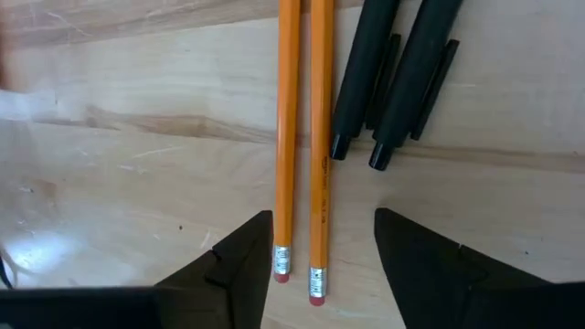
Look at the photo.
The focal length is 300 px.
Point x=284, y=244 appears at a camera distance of 11.2 centimetres.
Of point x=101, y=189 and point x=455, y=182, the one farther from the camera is point x=101, y=189.
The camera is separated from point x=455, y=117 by 7.8 centimetres.
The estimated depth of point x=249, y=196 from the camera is 12.0 centimetres.
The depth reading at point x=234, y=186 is 12.2 centimetres.
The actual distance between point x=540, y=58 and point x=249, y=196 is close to 9.8 centimetres.
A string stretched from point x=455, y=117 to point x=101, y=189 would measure 18.2 centimetres.
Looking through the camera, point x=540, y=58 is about 6.7 centimetres away.
